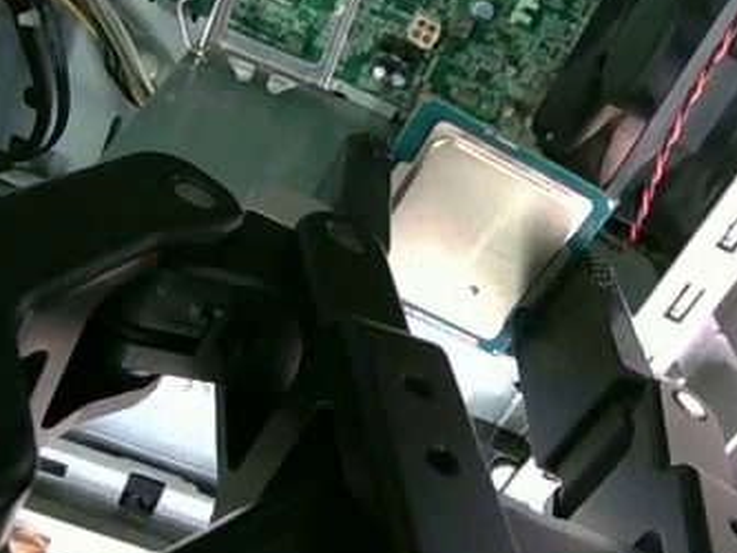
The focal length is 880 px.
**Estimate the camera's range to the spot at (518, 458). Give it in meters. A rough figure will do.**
0.25 m

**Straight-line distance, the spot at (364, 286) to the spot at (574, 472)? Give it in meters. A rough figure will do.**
0.05 m

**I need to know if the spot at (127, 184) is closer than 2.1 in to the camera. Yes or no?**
No

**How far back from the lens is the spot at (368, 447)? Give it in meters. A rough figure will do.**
0.08 m

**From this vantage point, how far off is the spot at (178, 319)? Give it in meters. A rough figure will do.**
0.11 m

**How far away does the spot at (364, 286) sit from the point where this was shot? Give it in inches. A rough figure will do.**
4 in

